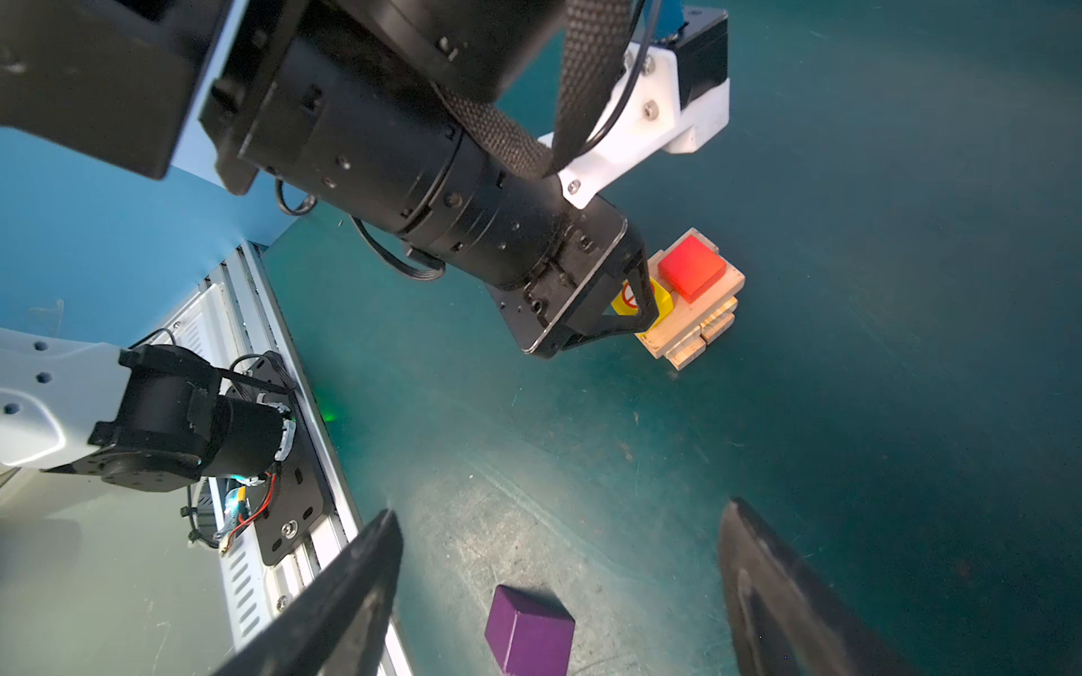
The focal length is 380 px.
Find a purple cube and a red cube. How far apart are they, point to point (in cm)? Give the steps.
Purple cube: pixel (527, 632), depth ≈ 22.5 cm
Red cube: pixel (693, 266), depth ≈ 24.4 cm
Offset in the image plane ≈ 23.1 cm
Depth offset = 24.4 − 22.5 = 1.9 cm
Total distance = √(offset in the image plane² + depth offset²) = √(23.1² + 1.9²) = 23.2 cm
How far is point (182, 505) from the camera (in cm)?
38.4
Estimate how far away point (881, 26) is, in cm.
33.5
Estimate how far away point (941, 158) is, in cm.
27.5
